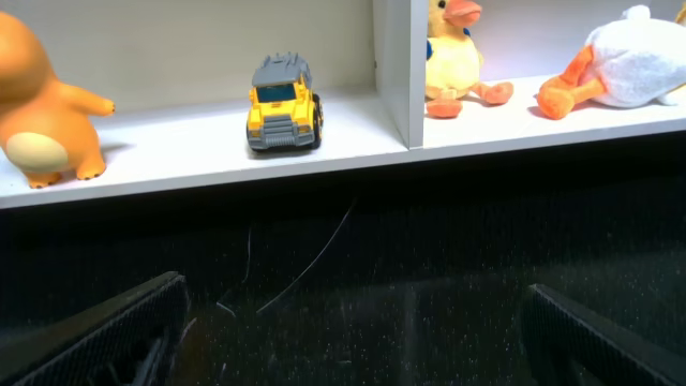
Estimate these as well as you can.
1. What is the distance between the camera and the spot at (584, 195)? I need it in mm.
Roughly 366 mm
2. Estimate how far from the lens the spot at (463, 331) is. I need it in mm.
Roughly 250 mm
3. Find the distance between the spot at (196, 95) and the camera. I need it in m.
Roughly 0.449 m
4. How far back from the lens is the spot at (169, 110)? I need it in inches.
Roughly 17.4 in
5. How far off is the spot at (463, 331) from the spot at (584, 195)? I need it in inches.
Roughly 9.0 in
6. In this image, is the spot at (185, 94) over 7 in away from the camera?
Yes
